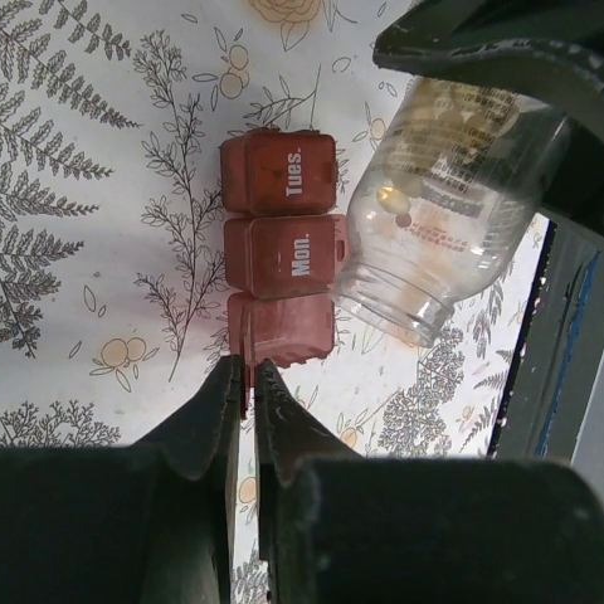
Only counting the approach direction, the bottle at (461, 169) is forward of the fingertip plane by 3 centimetres.
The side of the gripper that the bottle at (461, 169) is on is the right.
